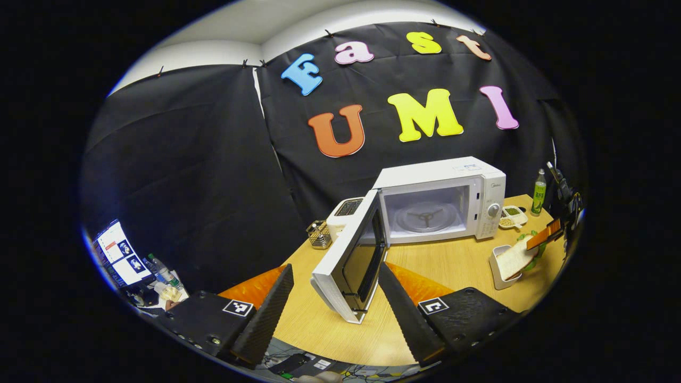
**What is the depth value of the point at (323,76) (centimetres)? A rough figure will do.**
73 centimetres

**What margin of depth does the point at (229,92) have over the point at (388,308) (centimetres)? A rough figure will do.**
36 centimetres

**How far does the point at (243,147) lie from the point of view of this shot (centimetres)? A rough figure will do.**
77 centimetres

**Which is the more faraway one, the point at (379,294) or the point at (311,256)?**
The point at (311,256)

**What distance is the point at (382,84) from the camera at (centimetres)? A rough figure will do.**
67 centimetres

